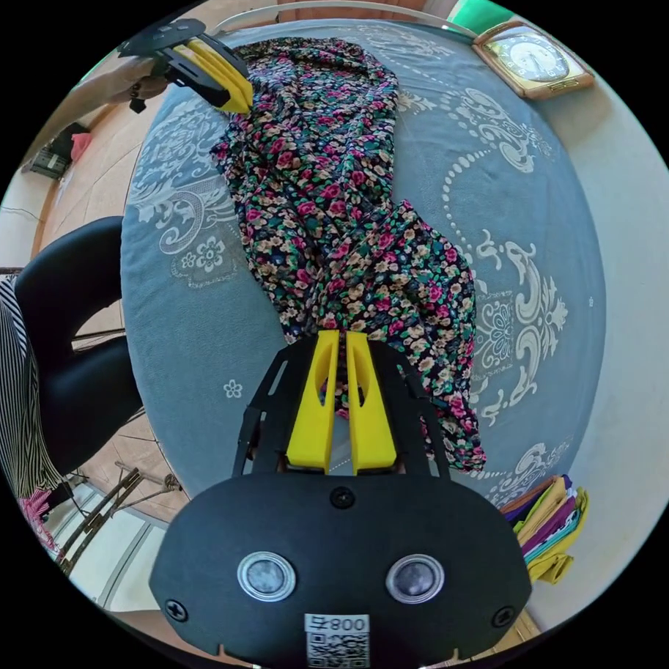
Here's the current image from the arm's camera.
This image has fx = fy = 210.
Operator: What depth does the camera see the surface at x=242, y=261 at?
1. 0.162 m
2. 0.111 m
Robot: 1
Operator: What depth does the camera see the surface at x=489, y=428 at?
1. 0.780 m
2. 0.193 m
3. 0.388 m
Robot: 2
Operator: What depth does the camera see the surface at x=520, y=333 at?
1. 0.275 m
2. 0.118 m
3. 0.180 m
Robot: 3
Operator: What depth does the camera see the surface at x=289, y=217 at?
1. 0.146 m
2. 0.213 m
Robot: 1
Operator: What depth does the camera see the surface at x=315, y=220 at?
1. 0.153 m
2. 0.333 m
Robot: 1
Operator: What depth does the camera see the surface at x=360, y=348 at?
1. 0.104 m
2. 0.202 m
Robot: 1
